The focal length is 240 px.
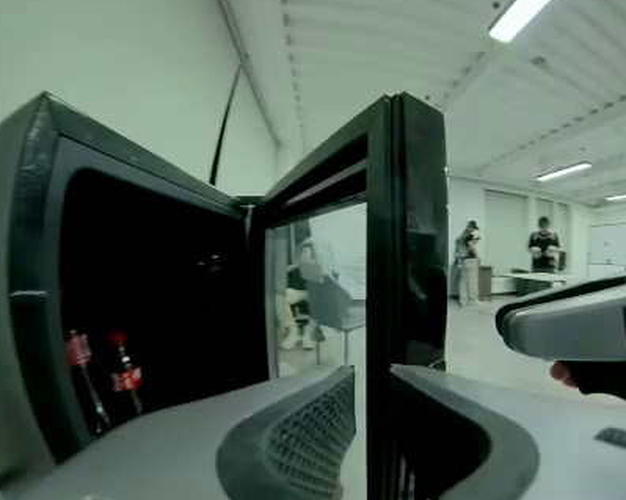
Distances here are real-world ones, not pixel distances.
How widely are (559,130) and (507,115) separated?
101.4cm

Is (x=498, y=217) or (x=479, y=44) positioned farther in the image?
(x=498, y=217)

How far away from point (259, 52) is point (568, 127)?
13.370 ft

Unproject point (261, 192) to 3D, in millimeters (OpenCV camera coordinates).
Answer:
(-683, -746, 3101)

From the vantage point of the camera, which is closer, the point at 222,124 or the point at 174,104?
the point at 174,104

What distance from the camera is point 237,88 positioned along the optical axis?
6.190ft

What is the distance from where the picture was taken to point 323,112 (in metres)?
3.17

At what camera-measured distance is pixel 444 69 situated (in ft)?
6.15

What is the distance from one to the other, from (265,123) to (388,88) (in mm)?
1590

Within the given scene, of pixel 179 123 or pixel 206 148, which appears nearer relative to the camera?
pixel 179 123

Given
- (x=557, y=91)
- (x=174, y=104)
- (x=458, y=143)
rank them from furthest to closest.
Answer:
1. (x=458, y=143)
2. (x=557, y=91)
3. (x=174, y=104)

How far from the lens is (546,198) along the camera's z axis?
3440 millimetres

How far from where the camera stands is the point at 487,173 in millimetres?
3773

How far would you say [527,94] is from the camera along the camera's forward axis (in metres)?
1.74

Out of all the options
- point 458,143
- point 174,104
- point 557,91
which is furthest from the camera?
point 458,143

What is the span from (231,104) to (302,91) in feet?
4.26

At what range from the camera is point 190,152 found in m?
1.44

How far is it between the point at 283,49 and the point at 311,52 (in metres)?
0.29

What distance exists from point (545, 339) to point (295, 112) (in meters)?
3.72

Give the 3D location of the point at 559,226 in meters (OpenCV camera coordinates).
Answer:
(5.213, -0.546, 3.324)

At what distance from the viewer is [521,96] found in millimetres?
1808

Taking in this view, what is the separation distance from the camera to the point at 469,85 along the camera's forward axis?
6.010 ft

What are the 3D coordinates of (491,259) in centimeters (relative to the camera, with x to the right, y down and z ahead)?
(349.3, 18.9, 378.4)
